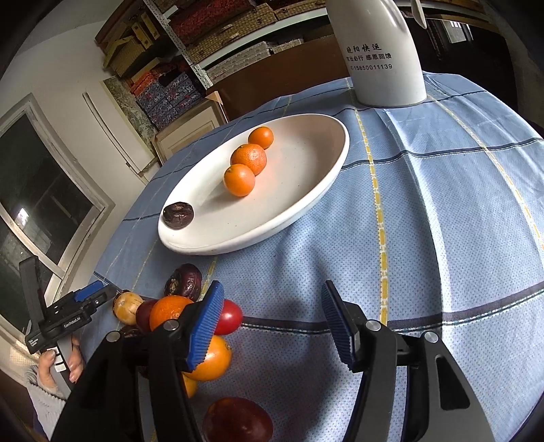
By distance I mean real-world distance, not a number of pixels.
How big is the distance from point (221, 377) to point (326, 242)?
132mm

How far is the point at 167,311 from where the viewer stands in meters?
0.13

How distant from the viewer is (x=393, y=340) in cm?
6.2

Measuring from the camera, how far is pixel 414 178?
0.510 feet

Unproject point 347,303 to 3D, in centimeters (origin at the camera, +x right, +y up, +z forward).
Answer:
(3.6, -3.5, 9.2)

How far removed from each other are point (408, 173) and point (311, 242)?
0.377ft

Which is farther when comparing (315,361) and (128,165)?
(128,165)

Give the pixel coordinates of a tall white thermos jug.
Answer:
(381, 51)

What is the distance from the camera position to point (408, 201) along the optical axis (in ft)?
0.48

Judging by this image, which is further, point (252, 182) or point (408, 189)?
point (252, 182)

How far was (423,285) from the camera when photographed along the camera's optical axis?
0.10 m

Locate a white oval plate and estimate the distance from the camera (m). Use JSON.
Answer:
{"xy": [277, 195], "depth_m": 0.219}

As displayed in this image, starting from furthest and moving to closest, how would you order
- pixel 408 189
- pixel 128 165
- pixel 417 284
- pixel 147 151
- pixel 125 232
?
pixel 147 151
pixel 128 165
pixel 125 232
pixel 408 189
pixel 417 284

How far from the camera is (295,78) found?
0.88 metres

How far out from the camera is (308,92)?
1.514 ft

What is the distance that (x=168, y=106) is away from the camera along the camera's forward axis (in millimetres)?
1174

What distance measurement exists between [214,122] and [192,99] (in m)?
0.30

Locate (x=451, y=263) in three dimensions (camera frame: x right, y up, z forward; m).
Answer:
(0.119, -0.021, 0.101)

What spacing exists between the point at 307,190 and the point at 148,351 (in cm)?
18.1
